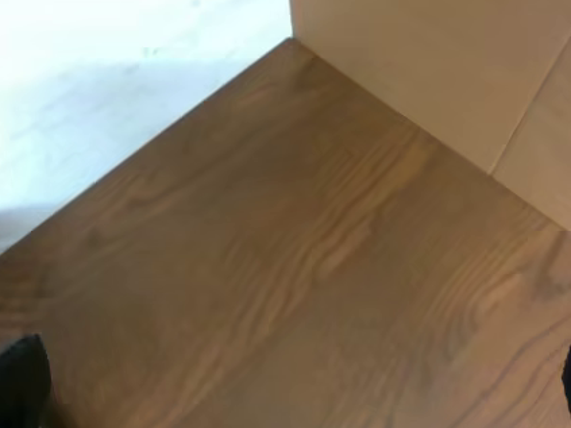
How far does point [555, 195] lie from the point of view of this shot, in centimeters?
It's roughly 53.9 cm from the lens.
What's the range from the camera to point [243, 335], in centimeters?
About 55.3 cm.
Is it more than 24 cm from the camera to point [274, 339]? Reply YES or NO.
YES
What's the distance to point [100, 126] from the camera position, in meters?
The camera is 0.621 m from point [100, 126].
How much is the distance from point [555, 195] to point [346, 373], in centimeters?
Around 34.6 cm.
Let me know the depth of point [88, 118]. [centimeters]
Around 59.9 cm.
